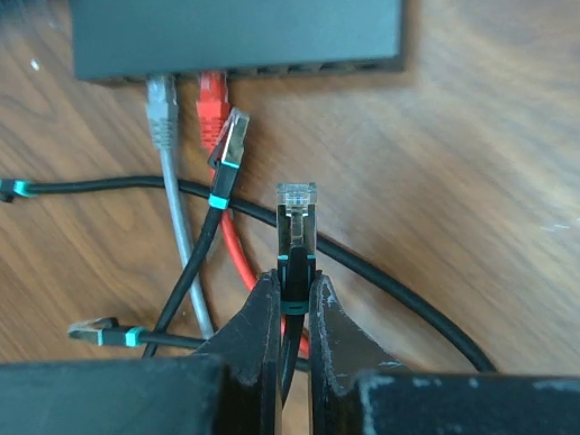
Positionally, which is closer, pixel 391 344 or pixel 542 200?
pixel 542 200

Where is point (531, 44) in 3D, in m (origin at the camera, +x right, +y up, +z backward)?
(0.093, 0.066, -0.168)

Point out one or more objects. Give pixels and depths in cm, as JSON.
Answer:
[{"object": "red plug", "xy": [210, 90], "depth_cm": 20.2}, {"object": "flat black switch", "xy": [236, 8], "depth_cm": 18.4}, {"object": "spare teal-banded plug", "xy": [232, 142], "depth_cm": 19.4}, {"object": "grey plug", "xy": [162, 98], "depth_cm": 21.3}]

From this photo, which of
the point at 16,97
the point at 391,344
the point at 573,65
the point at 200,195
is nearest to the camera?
the point at 573,65

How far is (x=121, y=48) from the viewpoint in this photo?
20.7cm

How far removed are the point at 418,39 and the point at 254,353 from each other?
15.3 cm

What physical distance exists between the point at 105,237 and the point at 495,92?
0.213 metres

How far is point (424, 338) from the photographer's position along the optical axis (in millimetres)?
193

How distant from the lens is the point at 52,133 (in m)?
0.262

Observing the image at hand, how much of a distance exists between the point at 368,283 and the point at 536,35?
0.395 ft

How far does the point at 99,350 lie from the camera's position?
26.5cm

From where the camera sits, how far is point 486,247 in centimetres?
18.0

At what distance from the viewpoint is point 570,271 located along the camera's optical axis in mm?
169

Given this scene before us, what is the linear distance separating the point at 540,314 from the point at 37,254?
0.278m

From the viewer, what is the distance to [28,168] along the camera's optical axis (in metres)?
0.272

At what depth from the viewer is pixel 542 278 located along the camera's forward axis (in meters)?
0.173

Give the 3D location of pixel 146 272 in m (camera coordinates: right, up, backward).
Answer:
(-0.079, -0.031, -0.246)

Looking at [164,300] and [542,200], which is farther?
[164,300]
